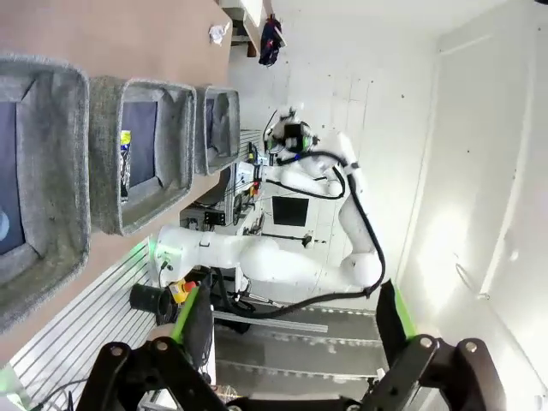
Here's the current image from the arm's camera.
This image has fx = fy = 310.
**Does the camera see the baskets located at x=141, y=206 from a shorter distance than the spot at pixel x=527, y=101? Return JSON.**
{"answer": true}

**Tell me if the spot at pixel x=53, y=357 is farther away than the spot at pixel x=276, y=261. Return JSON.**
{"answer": false}

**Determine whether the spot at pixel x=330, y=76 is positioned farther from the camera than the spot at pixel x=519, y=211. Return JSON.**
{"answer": true}

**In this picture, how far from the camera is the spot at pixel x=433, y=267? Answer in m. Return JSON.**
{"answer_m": 2.9}

